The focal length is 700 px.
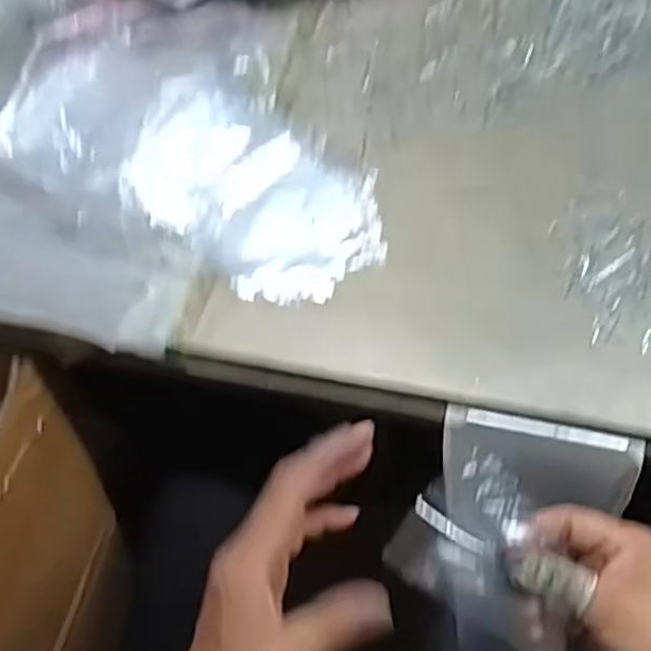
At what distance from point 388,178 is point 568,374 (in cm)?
19.1

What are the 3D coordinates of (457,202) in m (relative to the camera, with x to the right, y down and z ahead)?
(0.094, -0.082, 0.486)

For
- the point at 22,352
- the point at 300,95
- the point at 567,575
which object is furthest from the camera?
the point at 300,95

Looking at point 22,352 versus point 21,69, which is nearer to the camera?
point 22,352

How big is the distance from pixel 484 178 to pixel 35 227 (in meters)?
0.314

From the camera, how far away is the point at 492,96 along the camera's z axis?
53.3cm

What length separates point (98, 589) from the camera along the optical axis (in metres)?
0.581

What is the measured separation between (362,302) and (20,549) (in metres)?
0.283

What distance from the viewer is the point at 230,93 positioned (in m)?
0.564

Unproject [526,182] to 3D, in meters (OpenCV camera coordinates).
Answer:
(0.143, -0.098, 0.486)

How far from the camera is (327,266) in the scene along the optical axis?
0.474 meters

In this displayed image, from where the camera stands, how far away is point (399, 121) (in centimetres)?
53.2

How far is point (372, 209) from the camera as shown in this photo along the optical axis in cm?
48.9

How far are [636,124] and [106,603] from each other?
56.1 centimetres

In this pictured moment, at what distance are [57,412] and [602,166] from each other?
0.424m

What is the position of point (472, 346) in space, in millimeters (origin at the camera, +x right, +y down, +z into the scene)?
(93, 15, 425)

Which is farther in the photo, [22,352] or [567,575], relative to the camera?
[22,352]

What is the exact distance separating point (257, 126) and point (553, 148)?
216mm

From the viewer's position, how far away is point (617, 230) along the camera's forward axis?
1.481ft

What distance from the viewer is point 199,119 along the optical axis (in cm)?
54.6

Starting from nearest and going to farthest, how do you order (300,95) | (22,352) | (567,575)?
(567,575)
(22,352)
(300,95)

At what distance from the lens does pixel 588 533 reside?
34.0cm

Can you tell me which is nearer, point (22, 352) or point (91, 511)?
point (22, 352)
